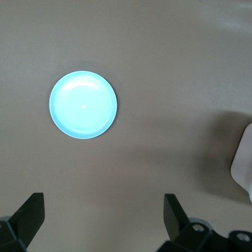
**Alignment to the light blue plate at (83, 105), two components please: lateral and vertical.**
I'd say 8.2 centimetres left and 9.0 centimetres up.

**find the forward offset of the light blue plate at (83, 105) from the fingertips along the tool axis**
Still 41.4 centimetres.

